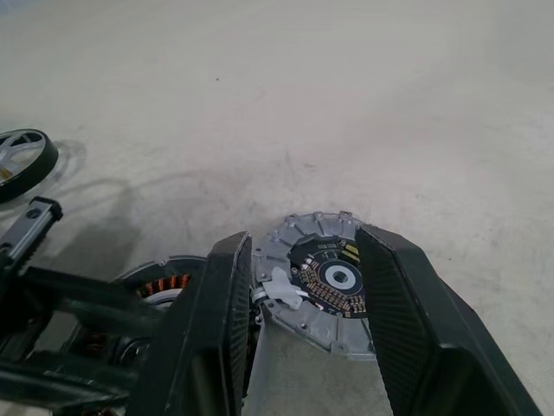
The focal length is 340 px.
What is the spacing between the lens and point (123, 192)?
0.855 feet

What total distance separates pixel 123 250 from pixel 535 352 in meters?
0.231

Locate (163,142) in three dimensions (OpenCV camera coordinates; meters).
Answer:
(-0.095, -0.056, 0.294)

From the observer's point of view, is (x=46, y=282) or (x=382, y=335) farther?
(x=46, y=282)

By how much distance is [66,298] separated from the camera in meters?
0.141

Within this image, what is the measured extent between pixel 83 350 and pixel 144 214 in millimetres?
113

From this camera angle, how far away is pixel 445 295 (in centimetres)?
6.6

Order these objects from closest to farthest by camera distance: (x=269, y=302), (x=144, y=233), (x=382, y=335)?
(x=382, y=335), (x=269, y=302), (x=144, y=233)

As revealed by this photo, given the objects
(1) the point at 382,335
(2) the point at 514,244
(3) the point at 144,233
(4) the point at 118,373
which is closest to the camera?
(1) the point at 382,335

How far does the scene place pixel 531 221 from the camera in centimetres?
19.6

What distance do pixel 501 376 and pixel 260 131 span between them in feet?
0.830

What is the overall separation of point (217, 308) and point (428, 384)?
4.1cm

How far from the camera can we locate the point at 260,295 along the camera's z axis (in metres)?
0.157

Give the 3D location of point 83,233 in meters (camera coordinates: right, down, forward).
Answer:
(-0.133, 0.018, 0.239)

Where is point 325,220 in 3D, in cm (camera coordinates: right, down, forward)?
(3.0, 0.7, 20.1)

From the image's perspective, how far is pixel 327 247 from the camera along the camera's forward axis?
18.9 centimetres

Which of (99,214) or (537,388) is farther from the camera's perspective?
(99,214)

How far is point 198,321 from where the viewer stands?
0.063m

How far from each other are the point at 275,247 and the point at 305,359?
0.185ft

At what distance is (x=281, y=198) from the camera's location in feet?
0.775

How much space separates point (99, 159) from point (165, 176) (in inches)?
2.84

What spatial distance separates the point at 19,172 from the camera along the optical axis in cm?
26.4

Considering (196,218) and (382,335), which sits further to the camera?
(196,218)
